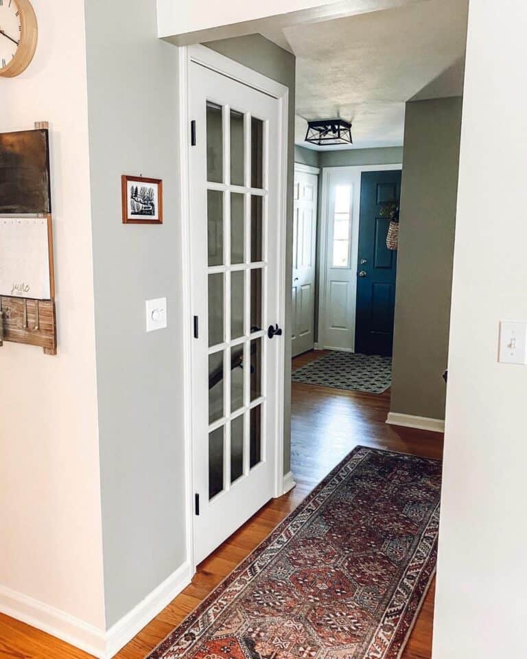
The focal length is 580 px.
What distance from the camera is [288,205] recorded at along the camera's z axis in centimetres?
306

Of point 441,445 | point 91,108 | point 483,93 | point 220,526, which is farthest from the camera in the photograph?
point 441,445

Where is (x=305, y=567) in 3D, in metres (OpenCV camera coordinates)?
(0.18, 1.03, 2.52)

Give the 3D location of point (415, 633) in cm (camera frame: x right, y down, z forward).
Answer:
(55, 110, 211)

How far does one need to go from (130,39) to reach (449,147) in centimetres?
273

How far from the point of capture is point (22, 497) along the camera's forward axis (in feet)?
6.94

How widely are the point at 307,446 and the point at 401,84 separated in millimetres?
2397

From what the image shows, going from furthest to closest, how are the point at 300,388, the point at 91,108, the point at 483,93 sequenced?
the point at 300,388
the point at 91,108
the point at 483,93

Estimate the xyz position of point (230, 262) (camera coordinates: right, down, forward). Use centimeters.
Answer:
(-15, -30, 260)

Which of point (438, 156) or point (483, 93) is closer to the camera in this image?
point (483, 93)

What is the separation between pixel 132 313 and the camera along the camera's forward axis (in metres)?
1.99

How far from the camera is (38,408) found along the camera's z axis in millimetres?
2023

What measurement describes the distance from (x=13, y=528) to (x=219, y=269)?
1286mm

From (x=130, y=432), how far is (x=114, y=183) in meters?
0.84

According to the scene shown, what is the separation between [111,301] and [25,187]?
1.50 ft

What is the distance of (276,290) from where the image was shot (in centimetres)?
299

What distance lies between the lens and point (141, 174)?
78.2 inches

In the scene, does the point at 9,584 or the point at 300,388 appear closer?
the point at 9,584

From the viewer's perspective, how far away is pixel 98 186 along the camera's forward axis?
5.93ft

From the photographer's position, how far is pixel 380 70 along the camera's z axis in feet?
10.9

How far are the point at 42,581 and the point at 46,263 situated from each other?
3.79 feet

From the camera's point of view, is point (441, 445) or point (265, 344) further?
point (441, 445)

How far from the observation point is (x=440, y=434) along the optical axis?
425cm
